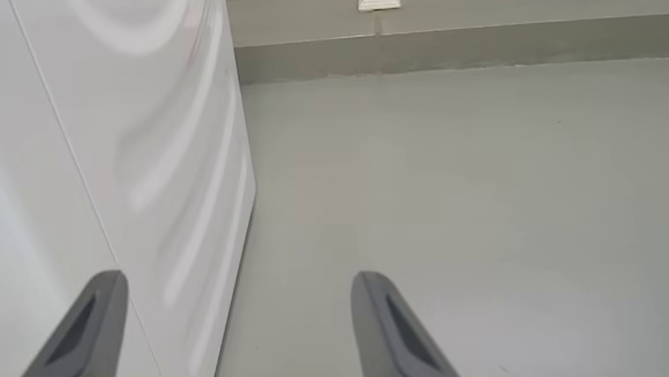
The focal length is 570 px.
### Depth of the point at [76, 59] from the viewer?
Around 29.6 cm

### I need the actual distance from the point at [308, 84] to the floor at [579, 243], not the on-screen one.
Around 56.9 cm

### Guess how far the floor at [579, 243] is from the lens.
Around 71.5 cm

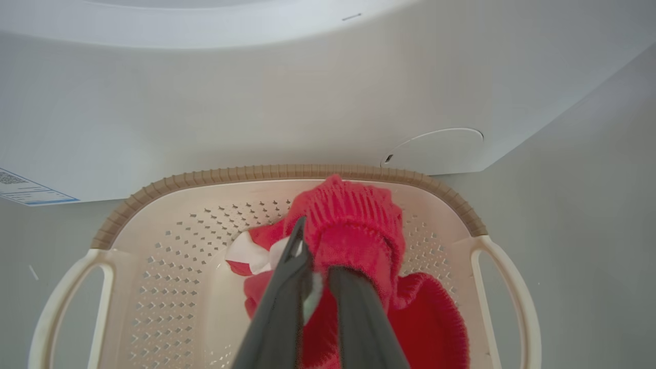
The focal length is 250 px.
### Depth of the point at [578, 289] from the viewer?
Around 36.3 cm

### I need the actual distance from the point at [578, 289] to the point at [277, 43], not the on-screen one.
Around 51.9 cm

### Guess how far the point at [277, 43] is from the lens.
Around 16.4 cm

